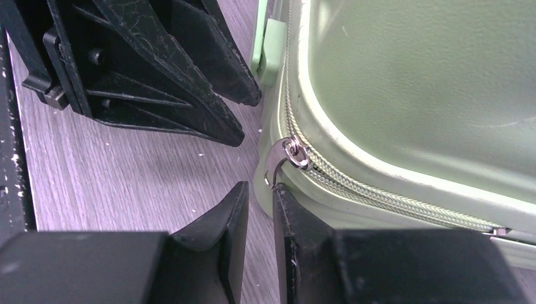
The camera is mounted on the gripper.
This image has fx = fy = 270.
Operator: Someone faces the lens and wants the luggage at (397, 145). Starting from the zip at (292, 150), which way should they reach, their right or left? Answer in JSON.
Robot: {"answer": "left"}
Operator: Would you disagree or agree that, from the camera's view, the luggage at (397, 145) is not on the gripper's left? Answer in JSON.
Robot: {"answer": "agree"}
